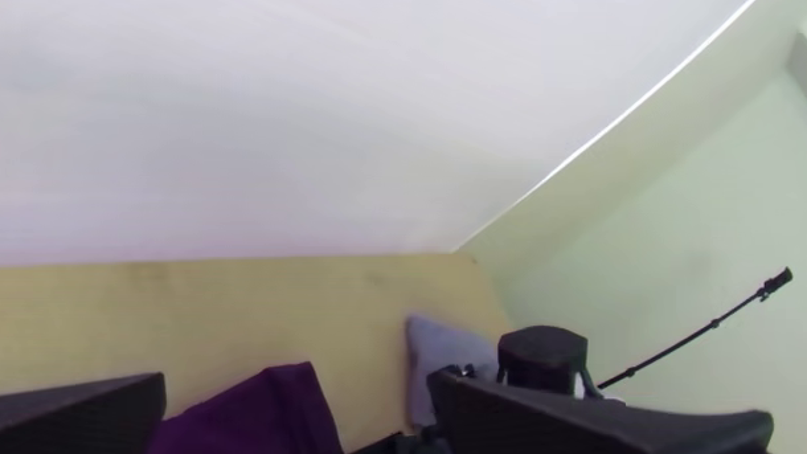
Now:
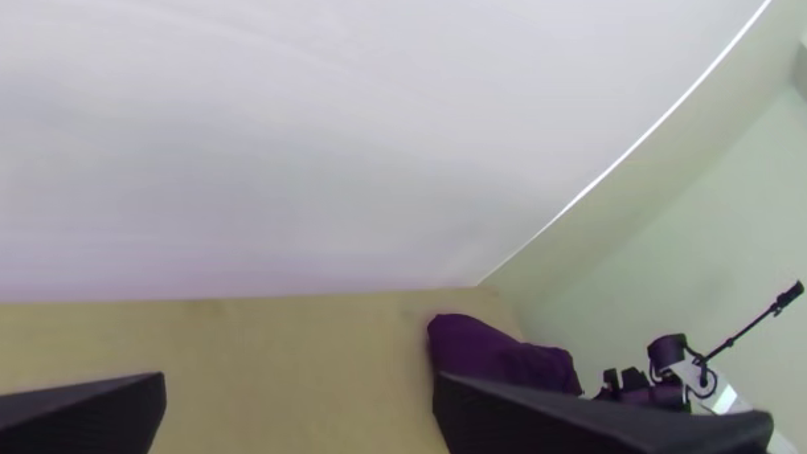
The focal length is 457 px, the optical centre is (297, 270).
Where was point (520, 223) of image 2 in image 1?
[501, 189]
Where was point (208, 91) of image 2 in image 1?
[157, 35]
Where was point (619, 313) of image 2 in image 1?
[600, 287]
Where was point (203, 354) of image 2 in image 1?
[148, 321]
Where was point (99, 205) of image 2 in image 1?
[44, 162]
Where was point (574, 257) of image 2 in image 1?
[555, 228]
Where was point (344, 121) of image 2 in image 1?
[310, 70]
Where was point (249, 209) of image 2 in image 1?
[207, 165]
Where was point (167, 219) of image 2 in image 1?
[117, 175]
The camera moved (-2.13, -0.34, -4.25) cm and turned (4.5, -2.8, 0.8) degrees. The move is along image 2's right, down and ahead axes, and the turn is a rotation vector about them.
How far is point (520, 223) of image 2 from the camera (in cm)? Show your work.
In image 1: (501, 189)
Lens distortion: too large to triangulate
Estimated depth ~ 94.8 cm
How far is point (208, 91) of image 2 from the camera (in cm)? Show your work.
In image 1: (157, 35)
Lens distortion: too large to triangulate
Estimated depth ~ 40.6 cm
